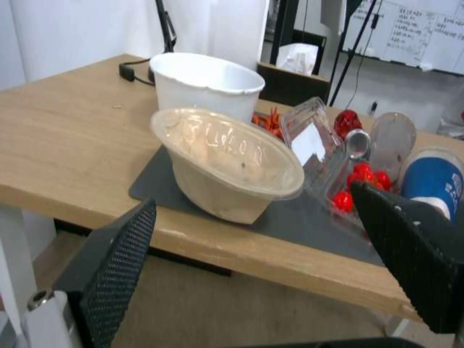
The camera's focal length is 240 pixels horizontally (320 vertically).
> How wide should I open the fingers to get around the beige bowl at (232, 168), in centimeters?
I'd put it at 14.4 cm.
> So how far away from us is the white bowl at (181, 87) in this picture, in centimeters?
36.1 cm or so.
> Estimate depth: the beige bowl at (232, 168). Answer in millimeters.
Its depth is about 330 mm.
